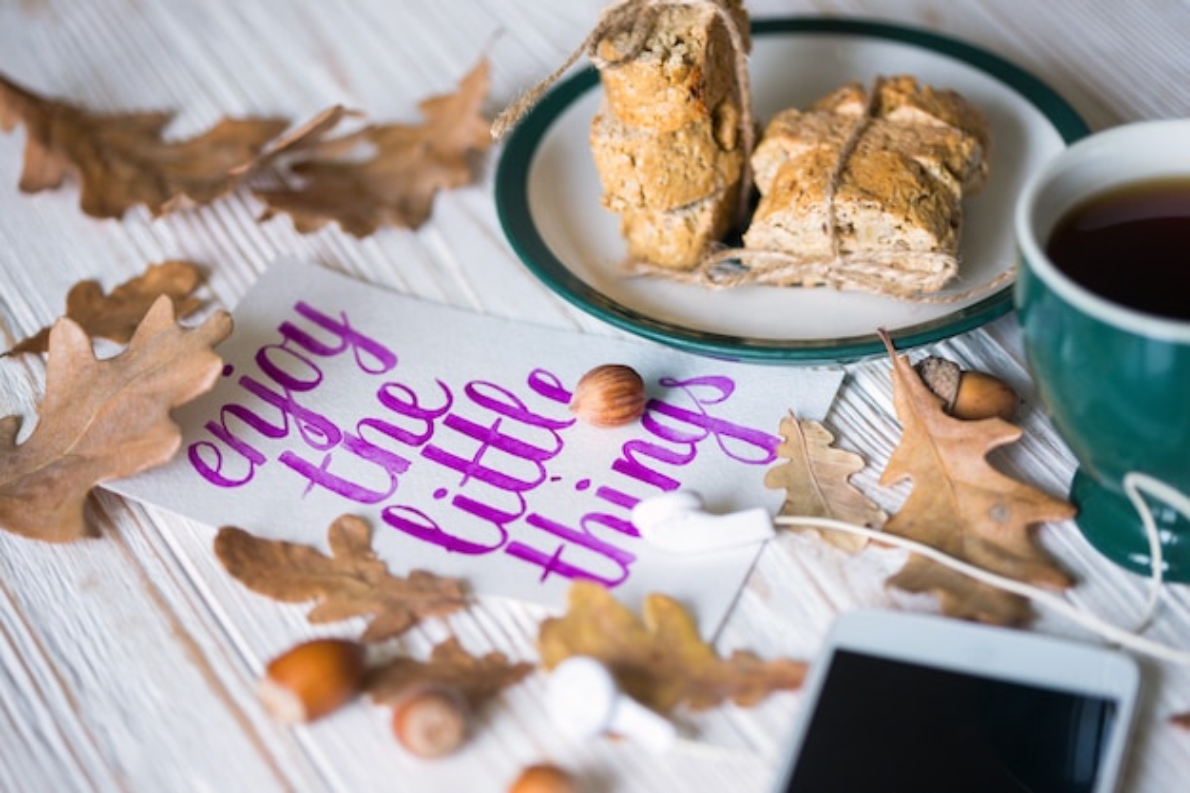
How distant is the green plate rim seen at (729, 343) from the dried oak leaf seen at (964, 506)? (in m) Digits only. -> 0.079
Please, the length of the green plate rim? (in m) Digits only. -> 0.170
which is bigger between the white plate and the earbud seen at (696, 523) -> white plate
